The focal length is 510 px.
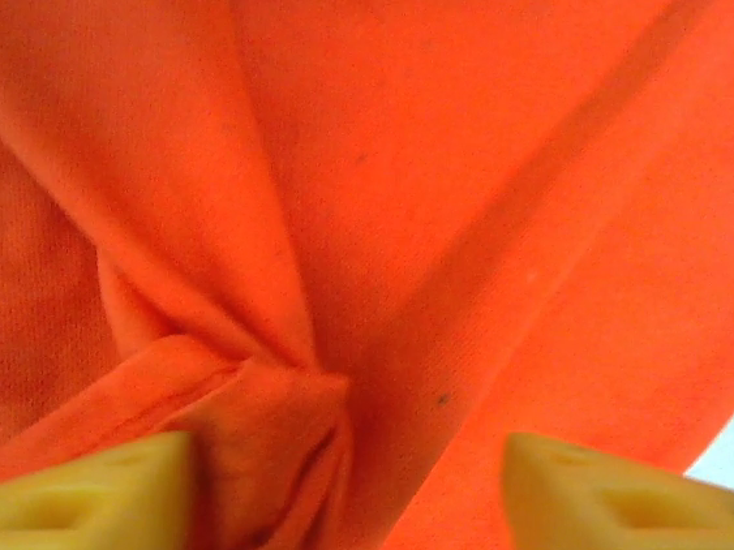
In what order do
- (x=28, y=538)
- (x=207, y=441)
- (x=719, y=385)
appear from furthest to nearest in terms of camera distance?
(x=719, y=385) → (x=207, y=441) → (x=28, y=538)

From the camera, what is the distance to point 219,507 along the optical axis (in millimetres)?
86

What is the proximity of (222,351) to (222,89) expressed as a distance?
0.05m

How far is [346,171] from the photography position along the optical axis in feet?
0.39

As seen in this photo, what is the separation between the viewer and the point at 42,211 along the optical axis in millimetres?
102

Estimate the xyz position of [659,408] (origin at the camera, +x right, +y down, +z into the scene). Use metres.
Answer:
(0.080, 0.037, 0.143)

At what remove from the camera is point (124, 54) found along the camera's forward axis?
9.6cm

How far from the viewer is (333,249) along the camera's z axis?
0.384 ft

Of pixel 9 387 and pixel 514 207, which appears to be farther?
pixel 514 207

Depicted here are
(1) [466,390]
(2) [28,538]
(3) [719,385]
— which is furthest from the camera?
(3) [719,385]

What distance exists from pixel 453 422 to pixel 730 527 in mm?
53

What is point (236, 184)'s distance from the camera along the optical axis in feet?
0.32

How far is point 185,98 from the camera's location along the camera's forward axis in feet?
0.32

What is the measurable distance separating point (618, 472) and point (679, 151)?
0.354ft

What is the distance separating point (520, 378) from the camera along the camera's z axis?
0.409 ft

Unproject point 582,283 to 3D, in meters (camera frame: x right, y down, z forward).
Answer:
(0.054, 0.002, 0.130)

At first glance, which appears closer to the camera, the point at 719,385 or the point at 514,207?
the point at 514,207

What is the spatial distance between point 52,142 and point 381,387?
0.269ft

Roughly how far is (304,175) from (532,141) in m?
0.06

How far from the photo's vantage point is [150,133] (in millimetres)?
96

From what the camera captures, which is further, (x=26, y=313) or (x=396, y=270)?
(x=396, y=270)

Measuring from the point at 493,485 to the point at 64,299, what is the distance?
103 mm

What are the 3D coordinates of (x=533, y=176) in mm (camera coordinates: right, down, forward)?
(41, -24, 127)
